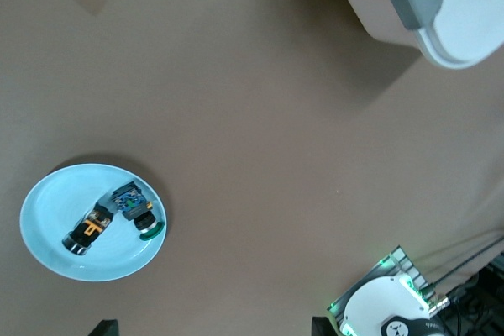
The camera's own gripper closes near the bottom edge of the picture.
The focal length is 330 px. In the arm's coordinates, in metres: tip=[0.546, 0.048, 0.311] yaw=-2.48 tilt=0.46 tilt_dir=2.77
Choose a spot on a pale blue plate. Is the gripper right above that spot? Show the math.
Pale blue plate: at (59, 202)
Spot straight below the gripper: (171, 142)
Gap right in the picture: about -0.155 m
Gap up in the picture: about -0.064 m
Picture right, in the arm's axes = (cos(yaw), sin(yaw)) = (cos(-2.48), sin(-2.48)) = (-0.789, -0.614)
Picture up, in the arm's axes = (-sin(yaw), cos(yaw)) = (0.614, -0.789)
Move = gap right * picture right + gap up * picture up = -0.155 * (-0.789, -0.614) + (-0.064) * (0.614, -0.789) = (0.083, 0.146) m
Target = tip + move = (0.546, 0.048) + (0.083, 0.146) = (0.629, 0.194) m
Length of the move = sqrt(0.083^2 + 0.146^2) = 0.168 m
Lined up (within 0.02 m)? 0.168 >= 0.02, so no
